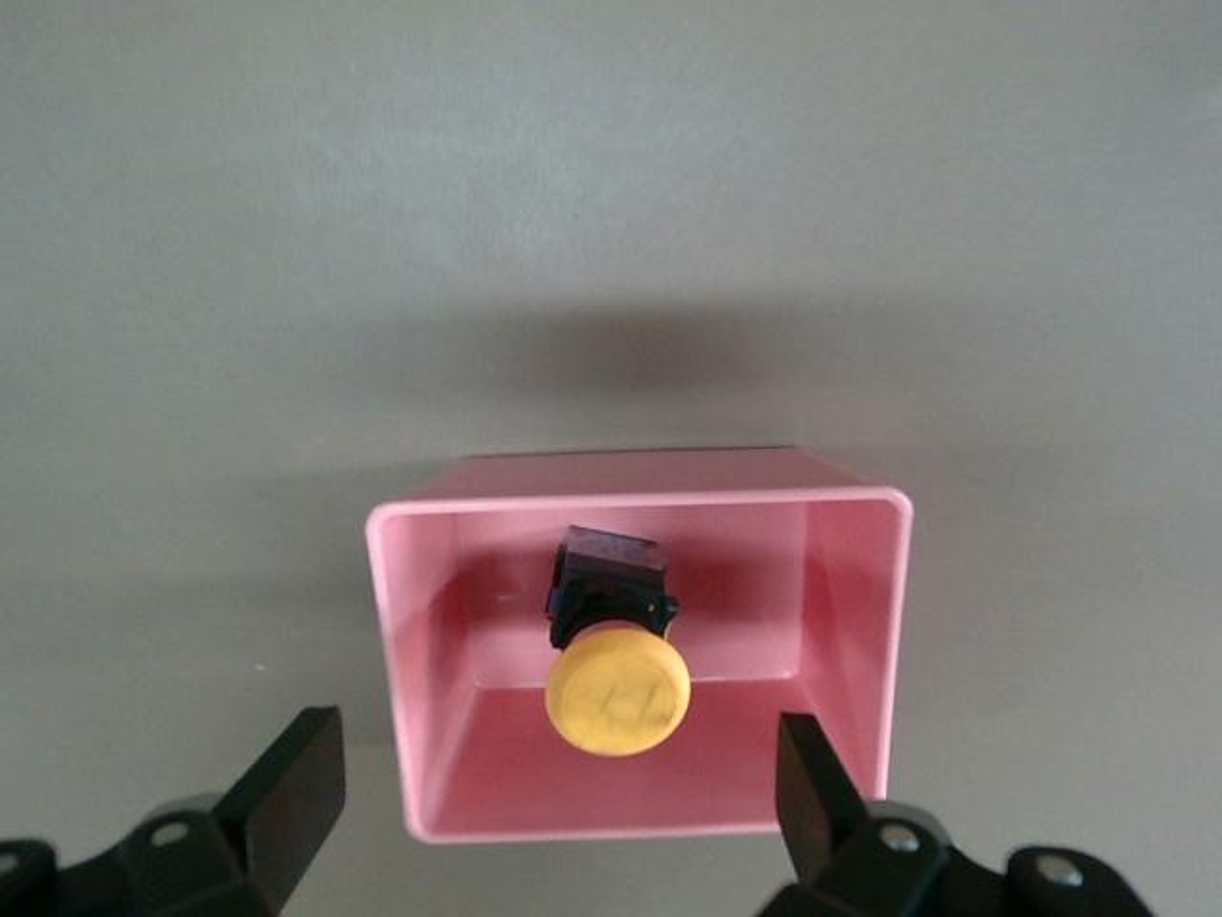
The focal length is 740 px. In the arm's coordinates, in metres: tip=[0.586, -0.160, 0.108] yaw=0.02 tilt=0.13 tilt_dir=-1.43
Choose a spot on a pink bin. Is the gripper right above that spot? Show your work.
Pink bin: pixel (787, 549)
Where the gripper would land: (571, 661)
Offset right in the image: about 0.077 m
Offset up in the image: about -0.001 m
Image right, in the arm's axes = (cos(yaw), sin(yaw)) = (cos(0.02), sin(0.02)) = (1.000, 0.020)
Image up, in the arm's axes = (-sin(yaw), cos(yaw)) = (-0.020, 1.000)
Move = offset right * image right + offset up * image up = 0.077 * (1.000, 0.020) + (-0.001) * (-0.020, 1.000) = (0.077, 0.001) m
Target = tip + move = (0.586, -0.160) + (0.077, 0.001) = (0.663, -0.159) m
Length of the move = sqrt(0.077^2 + 0.001^2) = 0.077 m
Lined up (within 0.02 m)? 0.077 >= 0.02, so no
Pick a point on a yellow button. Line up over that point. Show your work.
Yellow button: pixel (621, 682)
Where the gripper would land: (571, 661)
Offset right in the image: about 0.013 m
Offset up in the image: about -0.006 m
Image right, in the arm's axes = (cos(yaw), sin(yaw)) = (cos(0.02), sin(0.02)) = (1.000, 0.020)
Image up, in the arm's axes = (-sin(yaw), cos(yaw)) = (-0.020, 1.000)
Move = offset right * image right + offset up * image up = 0.013 * (1.000, 0.020) + (-0.006) * (-0.020, 1.000) = (0.013, -0.006) m
Target = tip + move = (0.586, -0.160) + (0.013, -0.006) = (0.599, -0.166) m
Length of the move = sqrt(0.013^2 + (-0.006)^2) = 0.014 m
Lined up to begin with (within 0.02 m)? 0.014 < 0.02, so yes
